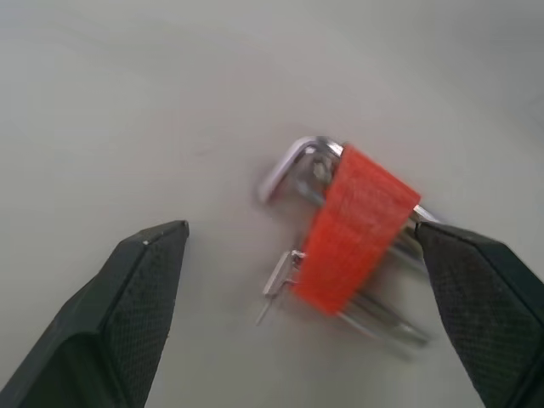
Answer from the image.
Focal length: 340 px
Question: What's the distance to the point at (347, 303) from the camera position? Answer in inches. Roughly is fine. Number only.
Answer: 4

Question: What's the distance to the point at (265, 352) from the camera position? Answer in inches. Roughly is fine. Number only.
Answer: 4

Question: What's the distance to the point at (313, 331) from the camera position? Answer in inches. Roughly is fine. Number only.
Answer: 4

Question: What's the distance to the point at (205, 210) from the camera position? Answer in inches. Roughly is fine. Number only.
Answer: 4

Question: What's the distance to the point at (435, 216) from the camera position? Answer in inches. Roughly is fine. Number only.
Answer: 4

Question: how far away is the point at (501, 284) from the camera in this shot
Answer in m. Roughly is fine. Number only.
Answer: 0.06

